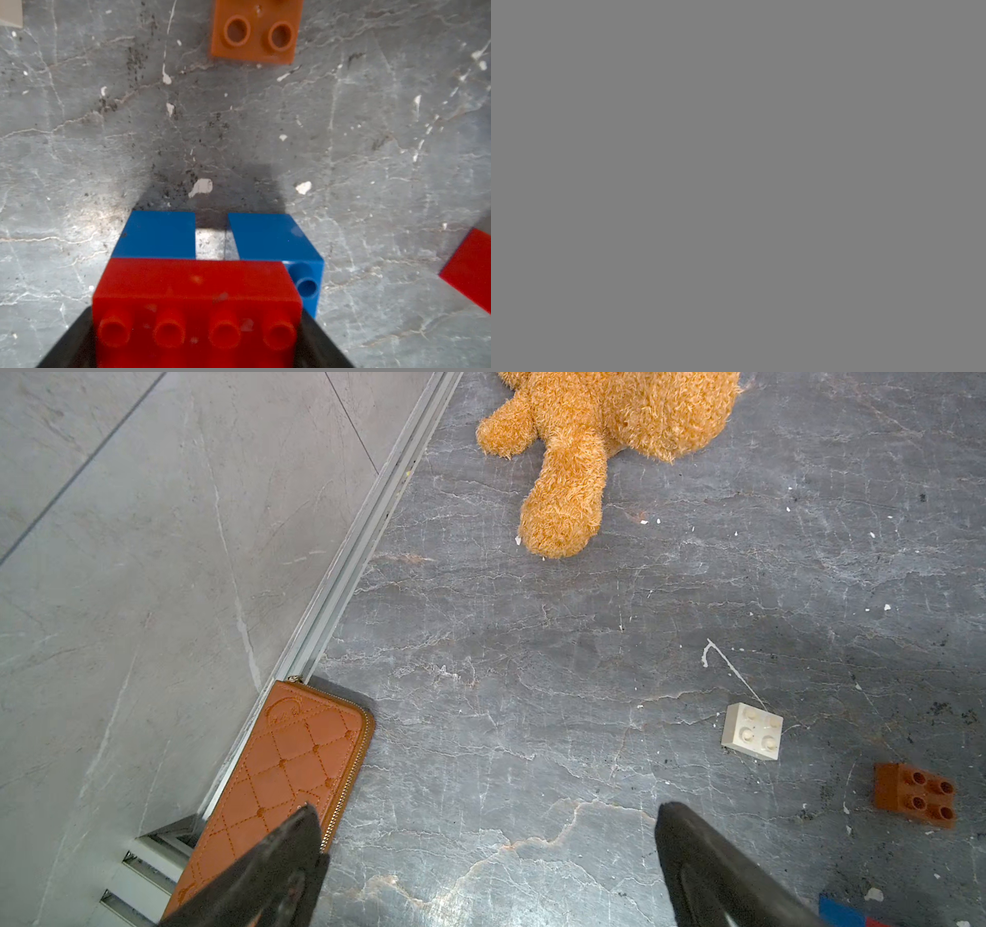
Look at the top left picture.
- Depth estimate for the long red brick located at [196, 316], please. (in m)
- 0.08 m
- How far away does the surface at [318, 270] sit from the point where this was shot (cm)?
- 12 cm
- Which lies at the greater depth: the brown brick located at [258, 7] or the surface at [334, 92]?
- The surface at [334, 92]
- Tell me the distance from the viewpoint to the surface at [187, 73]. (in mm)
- 115 mm
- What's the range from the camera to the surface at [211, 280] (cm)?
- 9 cm
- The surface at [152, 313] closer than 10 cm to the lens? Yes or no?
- Yes
